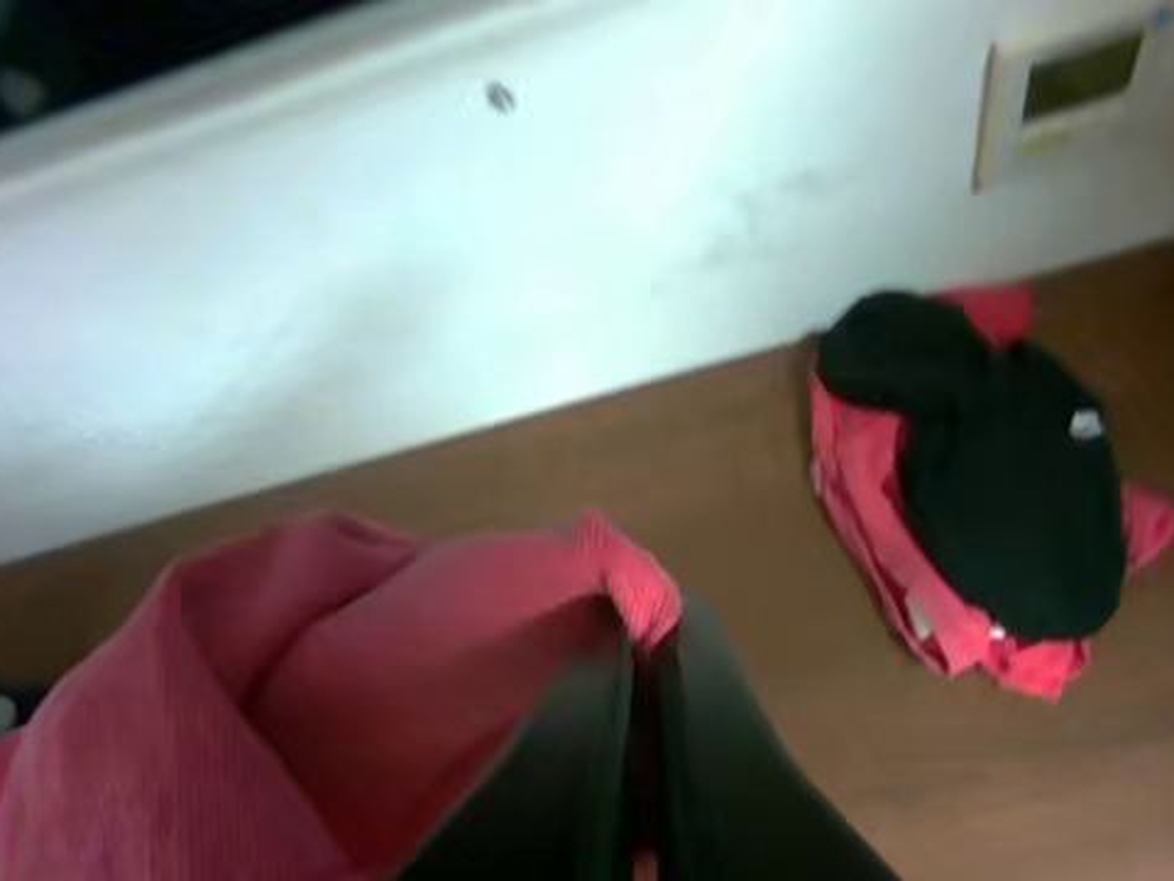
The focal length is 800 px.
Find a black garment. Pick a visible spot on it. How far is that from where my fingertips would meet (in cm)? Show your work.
Where the fingertips would meet: pixel (641, 730), depth: about 9.5 cm
Black garment: pixel (1006, 468), depth: about 59.5 cm
Forward = object depth - fingertip depth = 59.5 - 9.5 = 50.0 cm
Right of the fingertips: about 27.3 cm
Down from the fingertips: about -1.2 cm
Straight-line distance = sqrt(forward^2 + right^2 + down^2) = sqrt(50.0^2 + 27.3^2 + (-1.2)^2) = 57.0 cm
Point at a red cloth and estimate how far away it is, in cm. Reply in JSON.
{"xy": [947, 632], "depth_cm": 56.2}
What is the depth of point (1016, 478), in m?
0.591
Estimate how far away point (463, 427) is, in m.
0.813
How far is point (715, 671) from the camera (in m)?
0.077
